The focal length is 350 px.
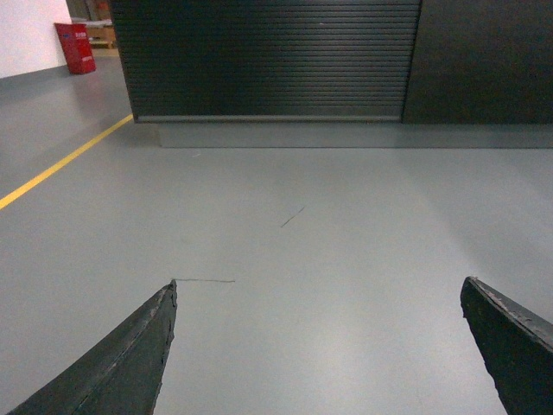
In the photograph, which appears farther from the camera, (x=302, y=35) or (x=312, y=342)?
(x=302, y=35)

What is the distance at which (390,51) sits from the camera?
153.3cm

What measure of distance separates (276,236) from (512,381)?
107.2 cm

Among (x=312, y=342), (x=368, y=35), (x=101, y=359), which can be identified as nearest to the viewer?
(x=101, y=359)

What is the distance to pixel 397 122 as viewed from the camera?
1.676 metres

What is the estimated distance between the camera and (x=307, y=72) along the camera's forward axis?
5.205 feet

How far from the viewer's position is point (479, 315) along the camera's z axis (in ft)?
0.296

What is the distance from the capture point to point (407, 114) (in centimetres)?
165.1

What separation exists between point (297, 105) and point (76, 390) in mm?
1688

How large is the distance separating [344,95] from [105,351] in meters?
1.692

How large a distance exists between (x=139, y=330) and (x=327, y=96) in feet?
5.498

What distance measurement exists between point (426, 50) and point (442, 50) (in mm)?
70

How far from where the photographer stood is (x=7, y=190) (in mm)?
1446

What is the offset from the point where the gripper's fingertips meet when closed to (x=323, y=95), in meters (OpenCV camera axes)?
(0.176, -0.581, 1.531)

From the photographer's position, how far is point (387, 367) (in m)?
0.736

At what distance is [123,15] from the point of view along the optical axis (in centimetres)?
151.2

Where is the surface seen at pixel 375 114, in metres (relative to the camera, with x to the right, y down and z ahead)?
(0.438, -0.478, 1.666)

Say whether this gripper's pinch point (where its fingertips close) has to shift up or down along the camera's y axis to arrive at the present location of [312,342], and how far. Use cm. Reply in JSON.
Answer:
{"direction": "down", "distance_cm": 27.1}

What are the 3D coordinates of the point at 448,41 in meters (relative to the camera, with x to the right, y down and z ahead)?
(0.708, -0.746, 1.490)

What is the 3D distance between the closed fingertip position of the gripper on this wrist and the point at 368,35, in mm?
1656

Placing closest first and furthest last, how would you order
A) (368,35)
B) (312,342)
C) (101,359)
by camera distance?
(101,359) → (312,342) → (368,35)

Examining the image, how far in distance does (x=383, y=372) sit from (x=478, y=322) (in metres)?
0.724

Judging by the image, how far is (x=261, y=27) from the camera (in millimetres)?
1505

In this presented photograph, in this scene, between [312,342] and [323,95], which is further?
[323,95]

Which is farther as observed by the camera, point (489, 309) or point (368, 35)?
point (368, 35)

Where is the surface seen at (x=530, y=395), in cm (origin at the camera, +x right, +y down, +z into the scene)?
(5.3, 3.9, 7.5)

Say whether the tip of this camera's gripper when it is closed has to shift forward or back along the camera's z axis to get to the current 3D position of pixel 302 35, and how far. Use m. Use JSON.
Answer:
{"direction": "forward", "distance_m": 1.415}
